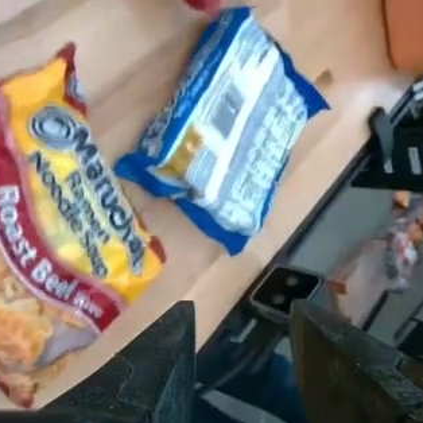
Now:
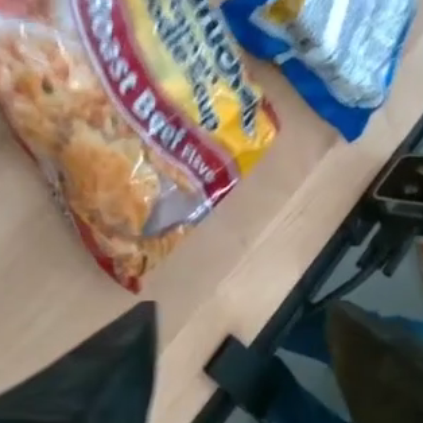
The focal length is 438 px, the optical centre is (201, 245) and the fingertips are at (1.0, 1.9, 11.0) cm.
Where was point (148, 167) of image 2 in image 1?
[42, 317]
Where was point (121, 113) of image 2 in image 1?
[21, 279]
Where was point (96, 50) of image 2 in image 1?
[2, 234]
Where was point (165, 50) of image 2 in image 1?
[63, 224]
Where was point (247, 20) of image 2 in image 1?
[144, 171]
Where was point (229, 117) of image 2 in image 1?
[118, 265]
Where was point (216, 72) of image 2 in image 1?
[108, 231]
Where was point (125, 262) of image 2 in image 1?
[19, 388]
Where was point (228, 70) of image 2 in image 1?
[120, 227]
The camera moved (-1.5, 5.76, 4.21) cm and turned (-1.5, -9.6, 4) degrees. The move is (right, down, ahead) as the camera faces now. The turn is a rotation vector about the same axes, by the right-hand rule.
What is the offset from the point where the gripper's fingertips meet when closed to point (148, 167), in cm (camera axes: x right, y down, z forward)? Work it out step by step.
Match in image 1: (42, 317)
Lens distortion: small
Without the rotation = (42, 317) rotated by (1.5, 9.6, -4) degrees = (126, 310)
Parallax in y = 310 - 167 = 143 px
Pixels from centre = 310 - 245 = 65 px
Depth = (focal length × move down - pixels from centre × move ahead) / parallax = (438 × 5.76 - 65 × 4.21) / 143 = (2522.88 - 273.65) / 143 = 2249.23 / 143 = 15.7 cm
Right of the camera = (x - centre x) × depth / focal length = (148 - 201) × 15.7 / 438 = -1.9 cm
Down from the camera = (y - centre y) × depth / focal length = (167 - 245) × 15.7 / 438 = -2.8 cm
From the fingertips = (right, down, depth) - fingertips = (-1.9, -2.8, 15.7) - (1.0, 1.9, 11.0) = (-2.9, -4.7, 4.7) cm
Would closing now pinch that exact spot? no
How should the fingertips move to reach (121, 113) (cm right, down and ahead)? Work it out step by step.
Match in image 1: (21, 279)
Lens distortion: small
Without the rotation = (21, 279) rotated by (1.5, 9.6, -4) degrees = (104, 275)
Parallax in y = 275 - 113 = 162 px
Pixels from centre = 275 - 245 = 30 px
Depth = (focal length × move down - pixels from centre × move ahead) / parallax = (438 × 5.76 - 30 × 4.21) / 162 = (2522.88 - 126.3) / 162 = 2396.58 / 162 = 14.8 cm
Right of the camera = (x - centre x) × depth / focal length = (121 - 201) × 14.8 / 438 = -2.7 cm
Down from the camera = (y - centre y) × depth / focal length = (113 - 245) × 14.8 / 438 = -4.5 cm
From the fingertips = (right, down, depth) - fingertips = (-2.7, -4.5, 14.8) - (1.0, 1.9, 11.0) = (-3.7, -6.4, 3.8) cm
Would closing now pinch that exact spot? no
